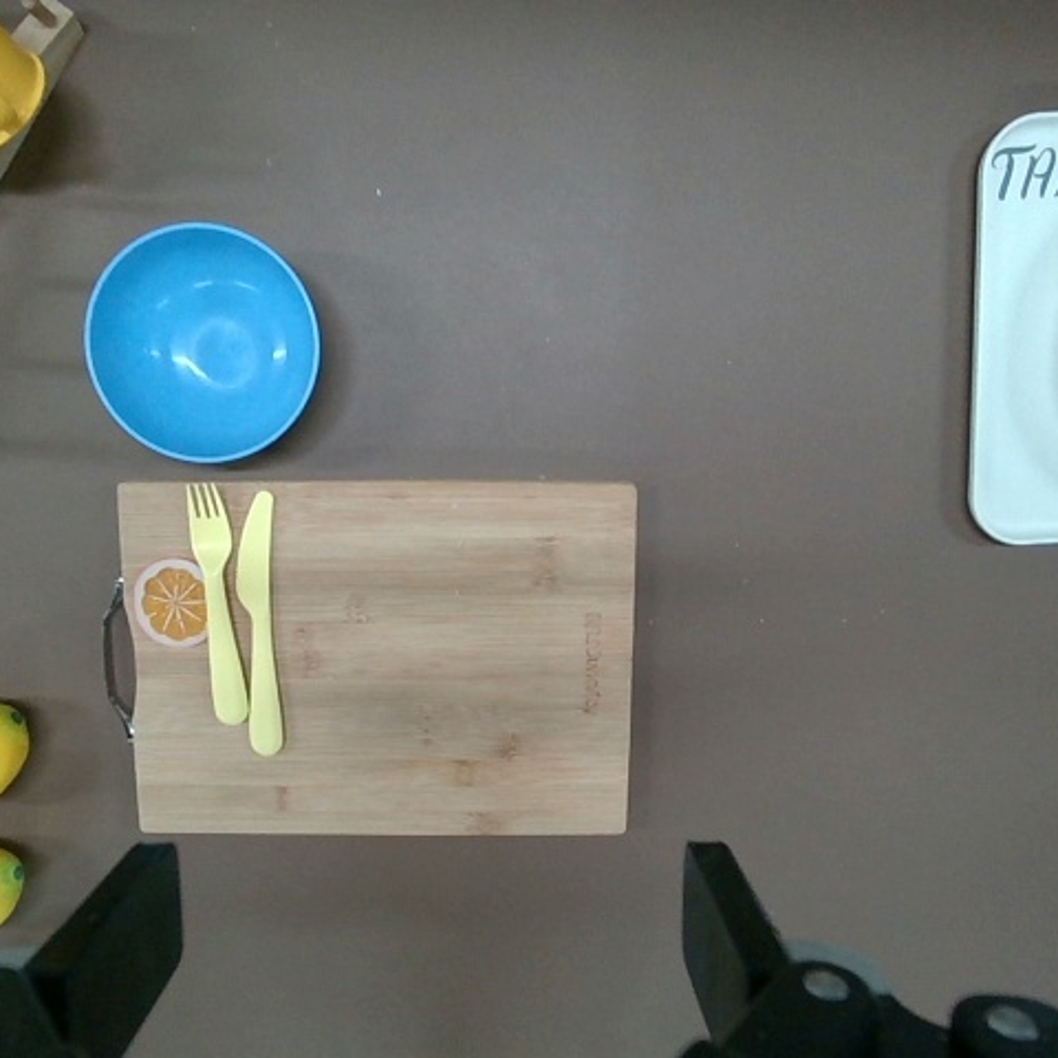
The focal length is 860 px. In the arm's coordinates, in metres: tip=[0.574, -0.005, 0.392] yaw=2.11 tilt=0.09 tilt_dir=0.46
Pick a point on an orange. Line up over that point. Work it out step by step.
Orange: at (168, 594)
Where the gripper would land: (475, 527)
Error right in the image ~ -0.197 m
Error up in the image ~ -0.037 m
Image right, in the arm's axes = (cos(yaw), sin(yaw)) = (cos(2.11), sin(2.11)) = (-0.513, 0.858)
Image up, in the arm's axes = (-sin(yaw), cos(yaw)) = (-0.858, -0.513)
Move = error right * image right + error up * image up = -0.197 * (-0.513, 0.858) + (-0.037) * (-0.858, -0.513) = (0.133, -0.150) m
New position = tip + move = (0.574, -0.005) + (0.133, -0.150) = (0.707, -0.155) m
Distance to move = sqrt(0.133**2 + (-0.150)**2) = 0.200 m
Lined up before moving (within 0.02 m)? 0.200 >= 0.02, so no
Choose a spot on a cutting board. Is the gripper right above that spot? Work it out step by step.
Cutting board: at (452, 616)
Where the gripper would land: (475, 527)
Error right in the image ~ -0.016 m
Error up in the image ~ -0.057 m
Image right, in the arm's axes = (cos(yaw), sin(yaw)) = (cos(2.11), sin(2.11)) = (-0.513, 0.858)
Image up, in the arm's axes = (-sin(yaw), cos(yaw)) = (-0.858, -0.513)
Move = error right * image right + error up * image up = -0.016 * (-0.513, 0.858) + (-0.057) * (-0.858, -0.513) = (0.057, 0.016) m
New position = tip + move = (0.574, -0.005) + (0.057, 0.016) = (0.631, 0.011) m
Distance to move = sqrt(0.057**2 + 0.016**2) = 0.059 m
Lined up (within 0.02 m)? 0.059 >= 0.02, so no
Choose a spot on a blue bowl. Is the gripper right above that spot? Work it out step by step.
Blue bowl: at (199, 325)
Where the gripper would land: (475, 527)
Error right in the image ~ -0.164 m
Error up in the image ~ 0.129 m
Image right, in the arm's axes = (cos(yaw), sin(yaw)) = (cos(2.11), sin(2.11)) = (-0.513, 0.858)
Image up, in the arm's axes = (-sin(yaw), cos(yaw)) = (-0.858, -0.513)
Move = error right * image right + error up * image up = -0.164 * (-0.513, 0.858) + 0.129 * (-0.858, -0.513) = (-0.027, -0.207) m
New position = tip + move = (0.574, -0.005) + (-0.027, -0.207) = (0.547, -0.212) m
Distance to move = sqrt((-0.027)**2 + (-0.207)**2) = 0.209 m
Lined up (within 0.02 m)? 0.209 >= 0.02, so no
